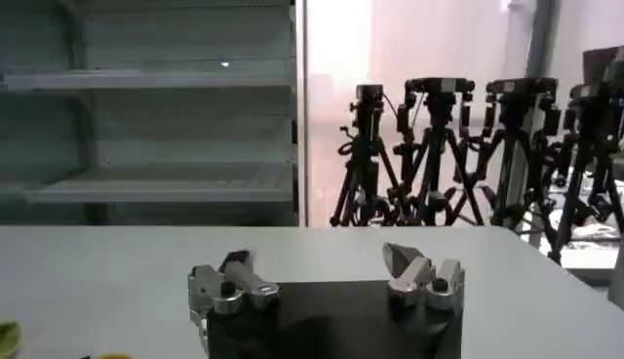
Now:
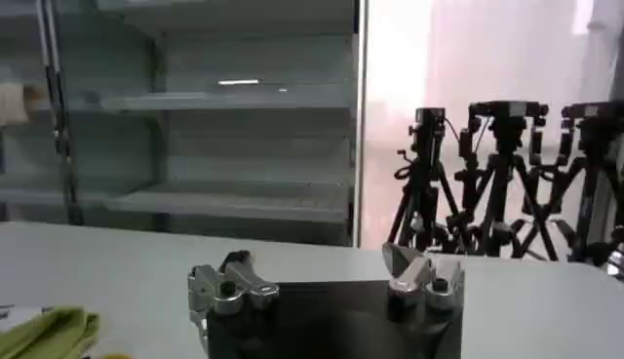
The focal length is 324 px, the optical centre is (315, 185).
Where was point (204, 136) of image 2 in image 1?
[136, 117]
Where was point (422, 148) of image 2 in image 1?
[362, 125]
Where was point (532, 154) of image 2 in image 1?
[462, 127]
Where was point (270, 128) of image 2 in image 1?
[209, 107]
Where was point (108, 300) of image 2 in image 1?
[35, 304]
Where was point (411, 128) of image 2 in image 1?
[352, 104]
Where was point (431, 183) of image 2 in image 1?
[372, 158]
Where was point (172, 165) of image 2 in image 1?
[102, 150]
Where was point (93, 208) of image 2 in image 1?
[10, 201]
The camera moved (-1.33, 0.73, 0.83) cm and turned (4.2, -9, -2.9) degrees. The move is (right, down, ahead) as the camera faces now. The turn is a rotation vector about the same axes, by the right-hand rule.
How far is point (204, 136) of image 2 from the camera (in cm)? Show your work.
Same point in image 1: (136, 117)
Lens distortion: small
With the camera's turn undone = (136, 117) rotated by (-4.2, 9, 2.9) degrees = (202, 138)
Parallax in x = 202 - 204 = -2 px, too small to triangulate
Depth: about 145.5 cm
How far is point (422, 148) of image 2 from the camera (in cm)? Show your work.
Same point in image 1: (362, 125)
Lens distortion: small
With the camera's turn undone = (362, 125) rotated by (-4.2, 9, 2.9) degrees = (417, 151)
Parallax in x = 417 - 422 = -5 px, too small to triangulate
Depth: about 107.6 cm
